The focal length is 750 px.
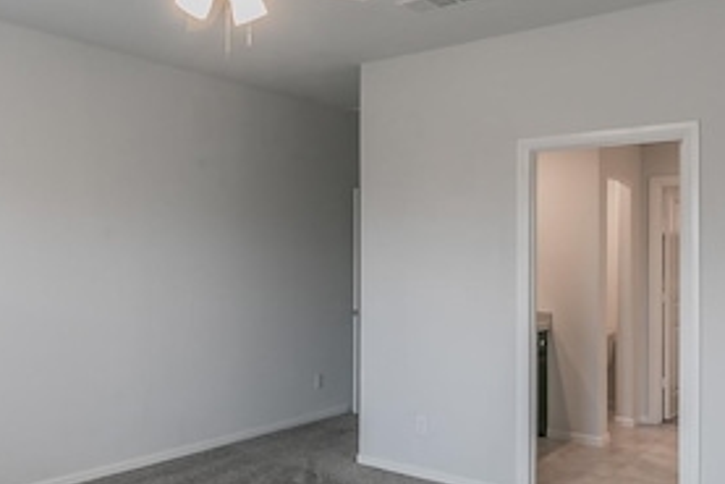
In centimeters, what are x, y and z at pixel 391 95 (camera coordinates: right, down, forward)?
(15, -94, 495)

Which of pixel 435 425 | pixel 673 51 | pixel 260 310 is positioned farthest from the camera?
pixel 260 310

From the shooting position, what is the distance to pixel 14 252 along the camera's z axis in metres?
3.95

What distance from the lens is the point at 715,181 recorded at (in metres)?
3.92

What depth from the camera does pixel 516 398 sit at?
176 inches

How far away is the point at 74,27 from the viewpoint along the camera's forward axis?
13.3ft

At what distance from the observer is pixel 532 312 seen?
14.6ft

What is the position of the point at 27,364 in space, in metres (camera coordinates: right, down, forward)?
(-1.92, 0.70, 4.01)

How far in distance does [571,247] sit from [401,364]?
183 centimetres

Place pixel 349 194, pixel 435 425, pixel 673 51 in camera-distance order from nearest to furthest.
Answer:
pixel 673 51 → pixel 435 425 → pixel 349 194

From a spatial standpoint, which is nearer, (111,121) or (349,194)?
(111,121)

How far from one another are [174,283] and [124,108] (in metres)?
1.22

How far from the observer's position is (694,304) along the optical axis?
3951 millimetres

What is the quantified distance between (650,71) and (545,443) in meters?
2.90

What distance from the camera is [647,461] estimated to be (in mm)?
5330

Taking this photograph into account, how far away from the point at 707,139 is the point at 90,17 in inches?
125

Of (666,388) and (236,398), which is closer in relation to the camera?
(236,398)

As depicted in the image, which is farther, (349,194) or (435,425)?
(349,194)

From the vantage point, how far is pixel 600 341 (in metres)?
5.83

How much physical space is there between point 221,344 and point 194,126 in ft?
5.16

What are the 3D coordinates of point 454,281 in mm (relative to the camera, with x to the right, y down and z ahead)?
(517, 242, 4700)

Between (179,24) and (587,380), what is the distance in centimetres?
388

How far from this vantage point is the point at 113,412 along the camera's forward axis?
4514mm
